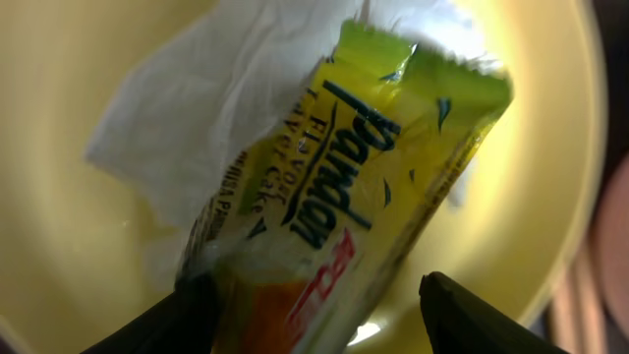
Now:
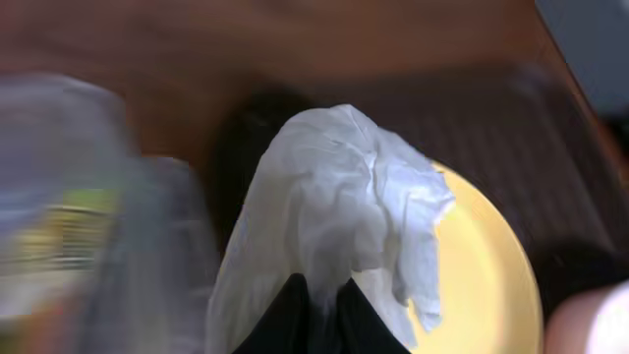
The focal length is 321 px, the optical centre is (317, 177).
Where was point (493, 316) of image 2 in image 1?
[500, 156]
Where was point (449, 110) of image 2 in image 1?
out of view
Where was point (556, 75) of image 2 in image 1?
out of view
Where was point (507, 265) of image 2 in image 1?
[538, 45]
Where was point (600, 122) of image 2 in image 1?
out of view
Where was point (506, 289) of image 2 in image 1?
[531, 98]
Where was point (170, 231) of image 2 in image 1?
out of view
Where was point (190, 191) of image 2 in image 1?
out of view
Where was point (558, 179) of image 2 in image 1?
out of view
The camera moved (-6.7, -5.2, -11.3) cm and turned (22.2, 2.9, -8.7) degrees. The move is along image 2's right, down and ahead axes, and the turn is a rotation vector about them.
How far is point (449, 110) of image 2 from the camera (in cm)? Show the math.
Same point in image 1: out of view, so can't triangulate
Depth by eye ≈ 27.3 cm
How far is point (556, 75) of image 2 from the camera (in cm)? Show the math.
Same point in image 1: out of view, so can't triangulate
Depth by eye ≈ 29.8 cm
